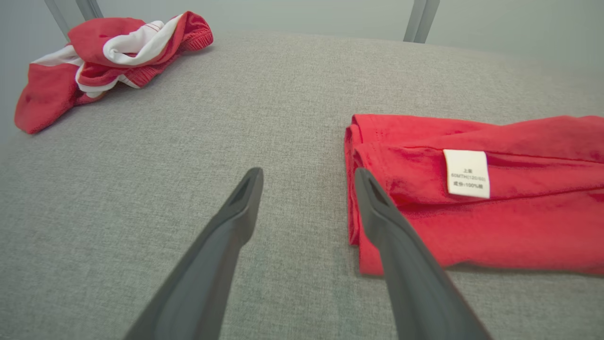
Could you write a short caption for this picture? A gripper reaches over a grey surface with crumpled fabric lying on either side.
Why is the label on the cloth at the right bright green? It isn't green; the label is white.
What's the distance between the surface at (292, 286) and the garment at (471, 198)? 11.5 cm.
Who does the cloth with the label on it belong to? Can't tell from the photo.
